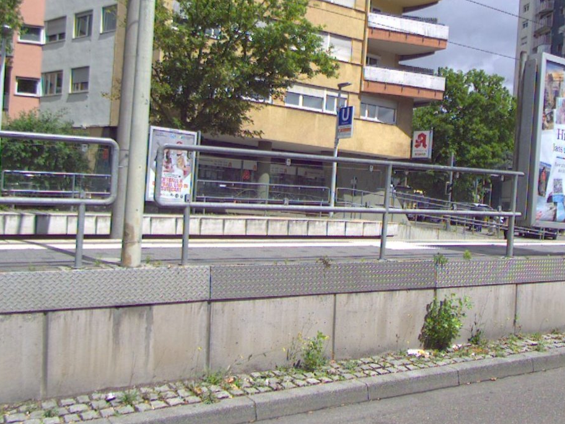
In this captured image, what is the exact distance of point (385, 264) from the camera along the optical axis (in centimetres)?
564

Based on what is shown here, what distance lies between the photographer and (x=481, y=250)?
7.02 metres

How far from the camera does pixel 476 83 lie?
138ft

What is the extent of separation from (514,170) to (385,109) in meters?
29.6

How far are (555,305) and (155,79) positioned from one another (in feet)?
58.6

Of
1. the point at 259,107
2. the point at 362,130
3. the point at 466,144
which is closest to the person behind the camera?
the point at 259,107

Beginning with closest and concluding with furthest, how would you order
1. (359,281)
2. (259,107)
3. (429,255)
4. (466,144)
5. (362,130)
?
1. (359,281)
2. (429,255)
3. (259,107)
4. (362,130)
5. (466,144)

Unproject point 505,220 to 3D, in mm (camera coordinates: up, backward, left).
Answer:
(-89, -6689, -2433)

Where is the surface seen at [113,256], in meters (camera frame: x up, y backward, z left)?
(-0.32, -4.59, 1.28)

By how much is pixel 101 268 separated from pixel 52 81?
31497 millimetres

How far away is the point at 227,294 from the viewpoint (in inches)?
186

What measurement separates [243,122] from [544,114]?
2350cm

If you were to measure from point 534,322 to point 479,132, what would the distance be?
35.8m

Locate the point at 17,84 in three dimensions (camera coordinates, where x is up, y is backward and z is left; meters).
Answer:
(7.52, -37.33, 16.33)

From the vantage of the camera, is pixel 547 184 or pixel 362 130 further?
pixel 362 130

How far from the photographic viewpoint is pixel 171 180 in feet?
52.8

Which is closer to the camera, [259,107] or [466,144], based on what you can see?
[259,107]

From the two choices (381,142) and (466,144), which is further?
(466,144)

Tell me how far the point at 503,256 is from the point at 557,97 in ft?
6.27

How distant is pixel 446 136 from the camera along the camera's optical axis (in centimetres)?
4077

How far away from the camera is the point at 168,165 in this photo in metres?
16.1

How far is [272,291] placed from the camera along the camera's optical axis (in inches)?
196

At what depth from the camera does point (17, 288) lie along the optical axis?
157 inches
